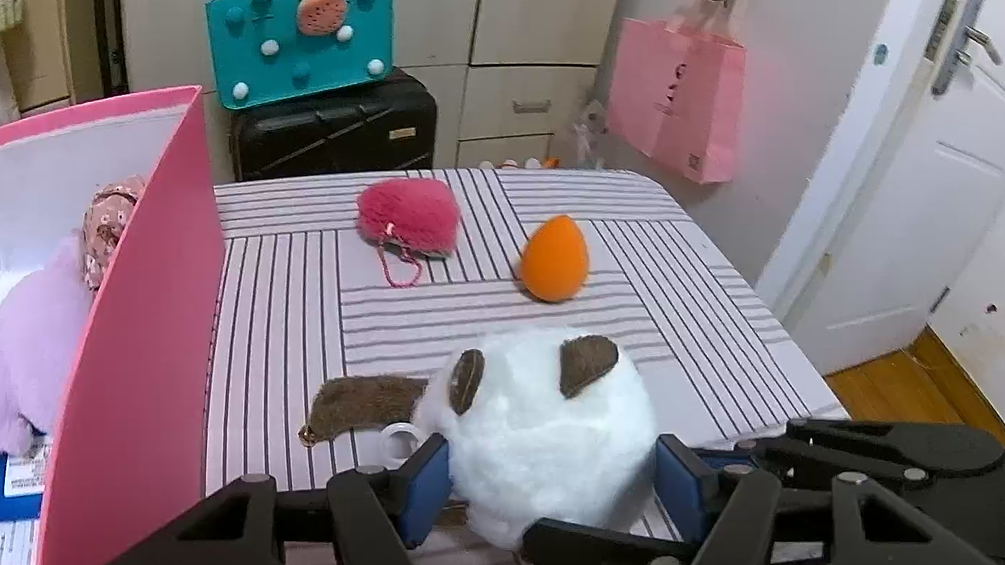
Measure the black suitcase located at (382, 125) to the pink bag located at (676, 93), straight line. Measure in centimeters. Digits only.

52.8

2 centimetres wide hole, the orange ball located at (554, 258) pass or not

No

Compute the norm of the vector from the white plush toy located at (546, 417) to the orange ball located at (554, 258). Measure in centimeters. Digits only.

16.1

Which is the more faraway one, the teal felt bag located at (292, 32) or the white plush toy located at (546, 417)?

teal felt bag

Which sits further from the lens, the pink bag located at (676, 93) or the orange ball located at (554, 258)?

pink bag

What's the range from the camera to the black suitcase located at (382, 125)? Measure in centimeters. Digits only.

78.7

